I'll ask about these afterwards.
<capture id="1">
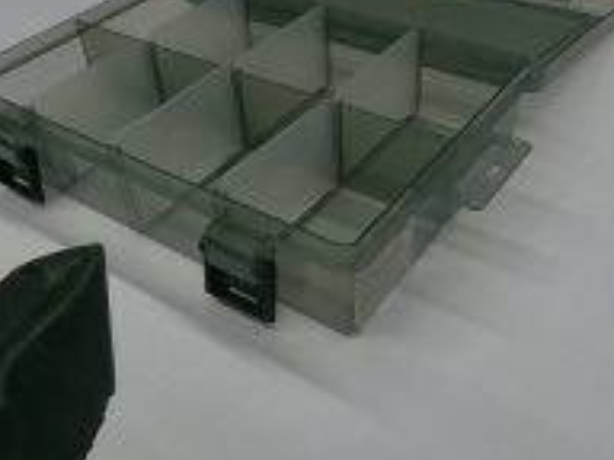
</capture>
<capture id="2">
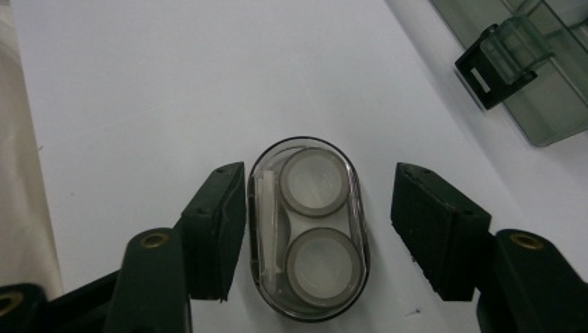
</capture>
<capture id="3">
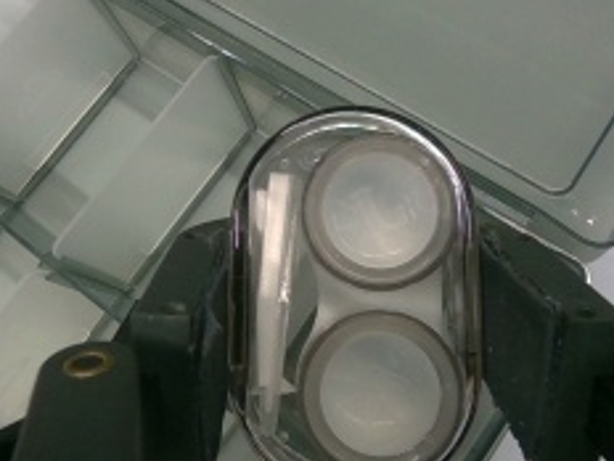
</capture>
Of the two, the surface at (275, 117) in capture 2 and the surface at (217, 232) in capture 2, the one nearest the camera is the surface at (217, 232) in capture 2.
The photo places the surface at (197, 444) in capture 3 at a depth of 67 millimetres.
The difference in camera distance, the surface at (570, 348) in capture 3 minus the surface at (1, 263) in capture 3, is -109 millimetres.
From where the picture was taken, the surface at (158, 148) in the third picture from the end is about 258 millimetres away.
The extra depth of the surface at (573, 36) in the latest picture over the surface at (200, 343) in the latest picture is 101 millimetres.
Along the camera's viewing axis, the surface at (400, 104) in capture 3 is 161 millimetres out.
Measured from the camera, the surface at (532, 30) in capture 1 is 363 millimetres away.
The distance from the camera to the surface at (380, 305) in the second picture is 114 millimetres.
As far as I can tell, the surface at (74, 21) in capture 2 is 152 millimetres from the camera.
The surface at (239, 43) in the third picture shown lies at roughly 151 millimetres from the camera.
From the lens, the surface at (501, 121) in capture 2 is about 137 millimetres away.
